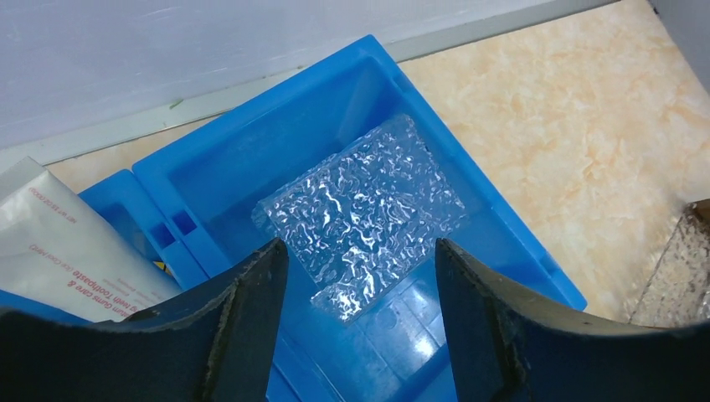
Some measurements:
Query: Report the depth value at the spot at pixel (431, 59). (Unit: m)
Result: Roughly 0.362 m
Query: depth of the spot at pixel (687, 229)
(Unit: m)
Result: Roughly 0.379 m
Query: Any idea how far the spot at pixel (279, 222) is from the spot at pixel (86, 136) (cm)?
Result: Roughly 21.5 cm
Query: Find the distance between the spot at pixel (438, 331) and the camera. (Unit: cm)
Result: Roughly 29.0 cm
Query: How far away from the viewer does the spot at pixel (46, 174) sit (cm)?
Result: Roughly 13.5 cm
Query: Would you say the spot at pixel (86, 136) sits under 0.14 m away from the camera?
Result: No
